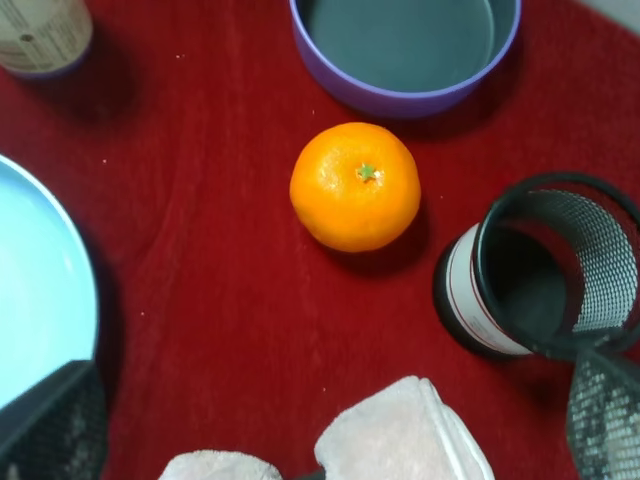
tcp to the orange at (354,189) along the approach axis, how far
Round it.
It's 0.21 m.

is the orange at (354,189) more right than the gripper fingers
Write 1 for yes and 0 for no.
1

